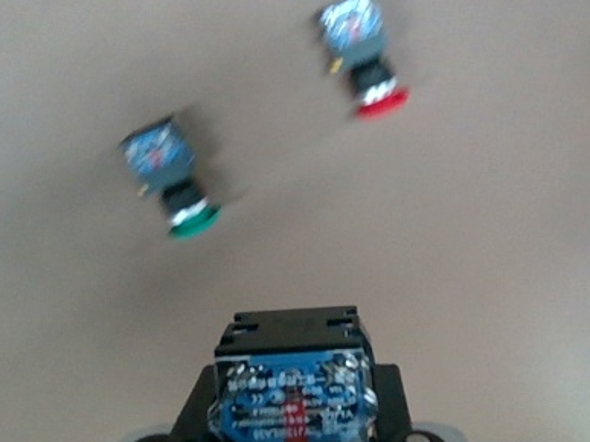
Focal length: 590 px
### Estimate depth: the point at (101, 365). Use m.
0.498 m.

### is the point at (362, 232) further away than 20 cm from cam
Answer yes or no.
Yes.

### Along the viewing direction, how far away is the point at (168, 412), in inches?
20.5 in.

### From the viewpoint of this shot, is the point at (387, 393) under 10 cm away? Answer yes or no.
No.

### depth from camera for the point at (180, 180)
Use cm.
40.5 cm.

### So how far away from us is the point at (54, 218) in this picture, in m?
0.441 m.

